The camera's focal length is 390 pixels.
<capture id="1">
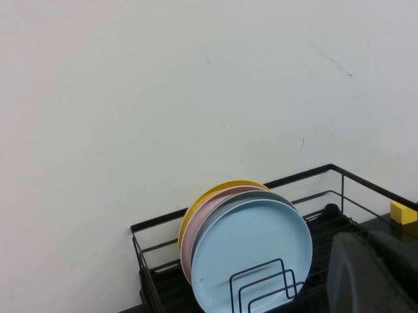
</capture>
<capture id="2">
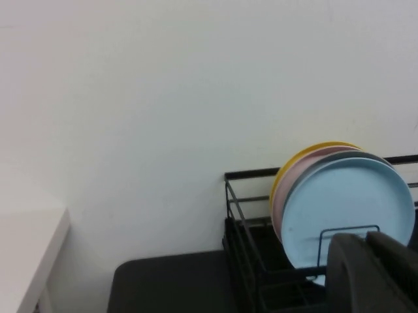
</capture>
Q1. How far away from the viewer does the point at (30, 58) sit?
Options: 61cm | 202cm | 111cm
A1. 61cm

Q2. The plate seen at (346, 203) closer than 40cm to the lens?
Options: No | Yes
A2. No

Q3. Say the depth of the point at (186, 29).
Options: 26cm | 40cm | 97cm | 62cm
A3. 62cm

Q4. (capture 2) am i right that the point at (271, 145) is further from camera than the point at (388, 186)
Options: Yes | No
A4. Yes

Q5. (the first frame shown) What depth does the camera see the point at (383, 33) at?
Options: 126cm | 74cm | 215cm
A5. 74cm

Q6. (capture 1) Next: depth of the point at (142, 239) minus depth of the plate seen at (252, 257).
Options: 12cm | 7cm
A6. 12cm

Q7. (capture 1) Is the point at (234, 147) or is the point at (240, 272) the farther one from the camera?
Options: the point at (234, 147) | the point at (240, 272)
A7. the point at (234, 147)

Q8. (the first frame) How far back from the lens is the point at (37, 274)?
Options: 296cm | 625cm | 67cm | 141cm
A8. 67cm

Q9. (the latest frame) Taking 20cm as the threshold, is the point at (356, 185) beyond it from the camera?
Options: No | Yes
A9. Yes

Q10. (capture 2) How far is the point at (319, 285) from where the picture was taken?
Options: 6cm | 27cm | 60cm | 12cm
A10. 60cm

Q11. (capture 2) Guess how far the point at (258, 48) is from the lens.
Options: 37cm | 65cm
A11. 65cm

